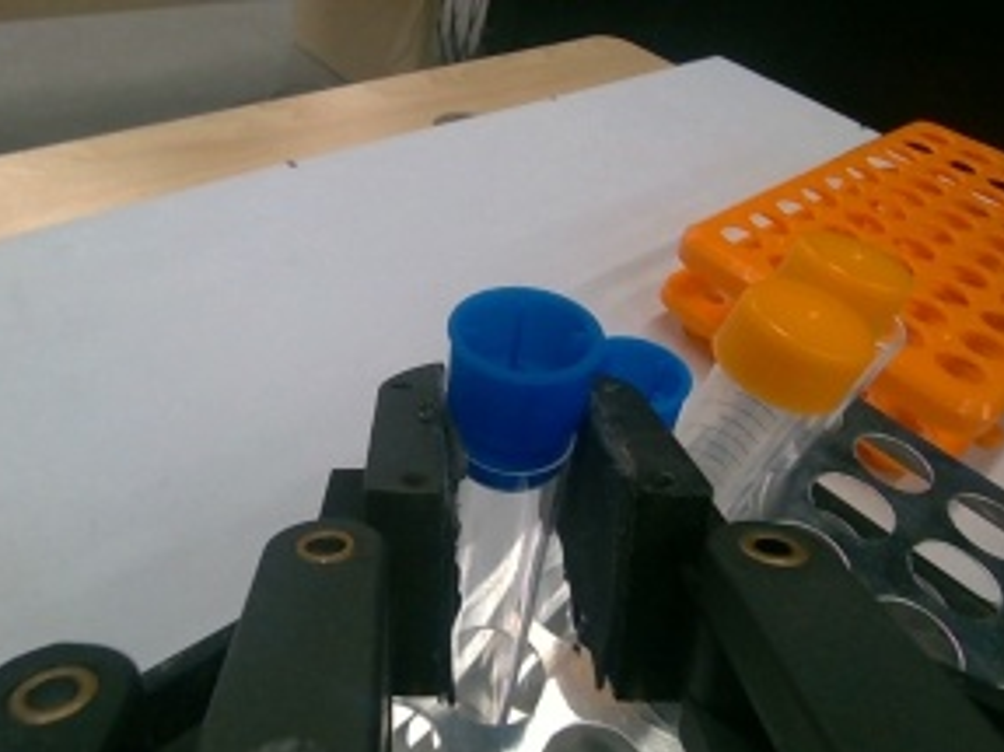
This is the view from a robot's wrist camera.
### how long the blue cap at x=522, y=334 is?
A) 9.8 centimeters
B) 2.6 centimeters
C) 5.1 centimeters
B) 2.6 centimeters

